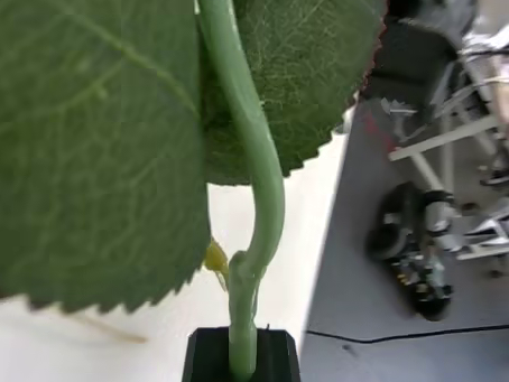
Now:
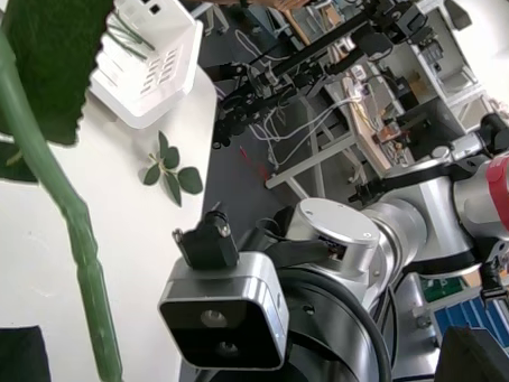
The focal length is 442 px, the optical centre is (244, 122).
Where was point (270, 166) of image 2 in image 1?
[396, 139]
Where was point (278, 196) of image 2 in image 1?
[400, 170]
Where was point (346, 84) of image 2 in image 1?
[494, 63]
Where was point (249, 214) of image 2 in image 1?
[368, 182]
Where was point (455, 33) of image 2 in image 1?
out of view
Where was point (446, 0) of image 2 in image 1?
out of view
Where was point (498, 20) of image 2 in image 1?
out of view
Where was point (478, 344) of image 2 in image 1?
on the gripper
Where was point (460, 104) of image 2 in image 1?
out of view
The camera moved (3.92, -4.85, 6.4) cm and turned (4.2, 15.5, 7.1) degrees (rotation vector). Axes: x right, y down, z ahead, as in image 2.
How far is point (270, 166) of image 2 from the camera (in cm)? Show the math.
Same point in image 1: (396, 139)
Lens distortion: small
Without the rotation = (396, 139) rotated by (-4.2, -15.5, -7.1) degrees = (274, 159)
Shift in y = 159 - 166 = -7 px, too small to triangulate
Depth by eye ≈ 322.9 cm
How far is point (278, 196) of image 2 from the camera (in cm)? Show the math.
Same point in image 1: (400, 170)
Lens distortion: small
Without the rotation = (400, 170) rotated by (-4.2, -15.5, -7.1) degrees = (282, 188)
Shift in y = 188 - 196 = -8 px, too small to triangulate
Depth by eye ≈ 305.7 cm
